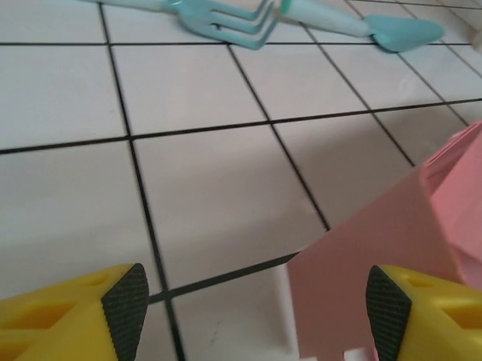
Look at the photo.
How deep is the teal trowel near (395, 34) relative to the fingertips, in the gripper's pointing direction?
Approximately 34.3 centimeters.
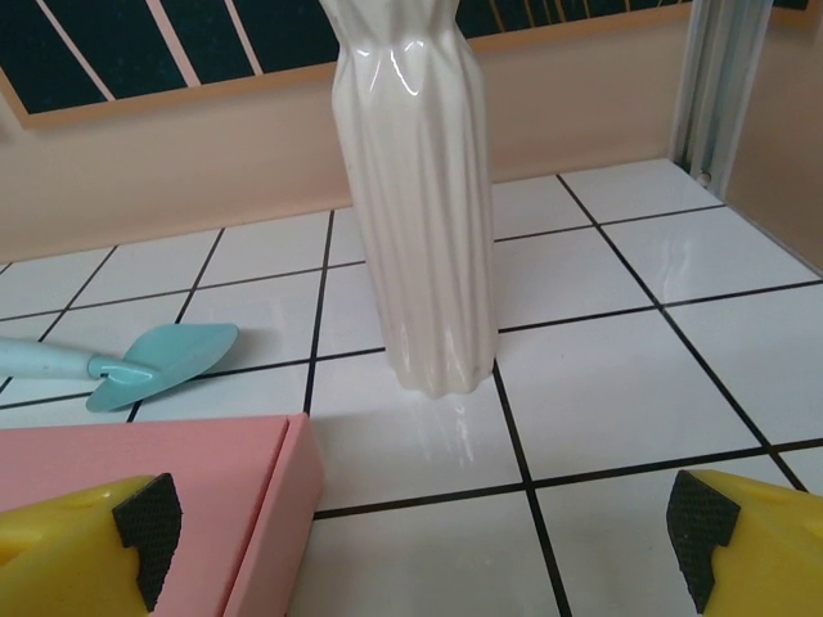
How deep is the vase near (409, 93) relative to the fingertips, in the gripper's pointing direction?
Approximately 11.4 centimeters.
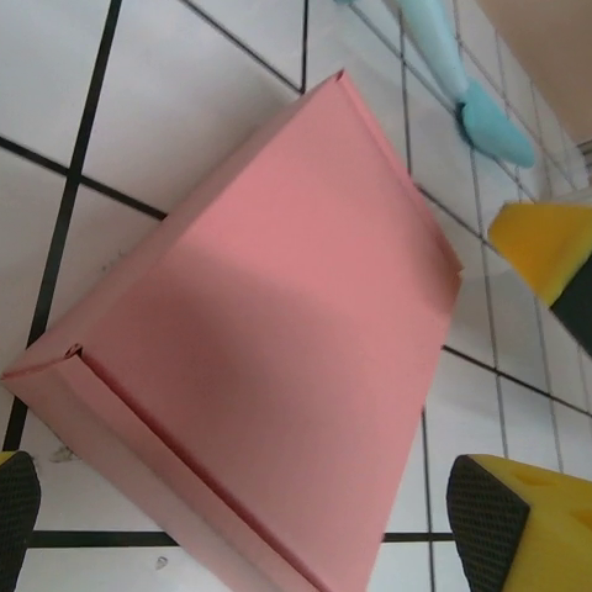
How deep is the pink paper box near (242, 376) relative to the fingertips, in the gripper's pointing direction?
Approximately 3.0 centimeters.
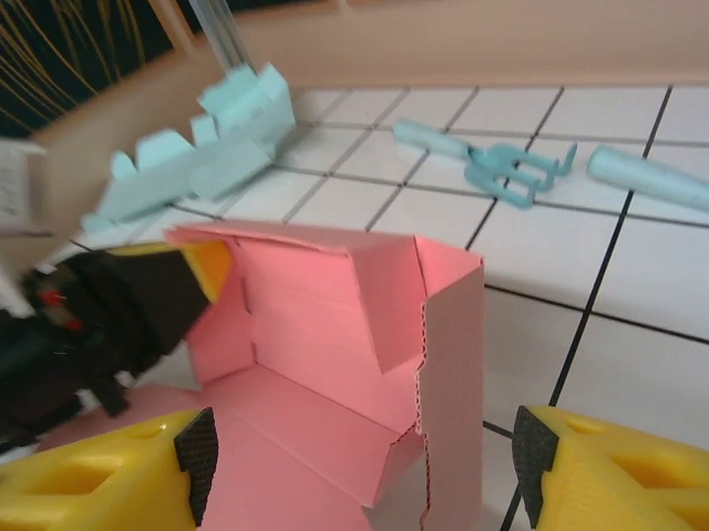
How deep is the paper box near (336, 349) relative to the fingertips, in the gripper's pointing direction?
Approximately 12.0 centimeters.
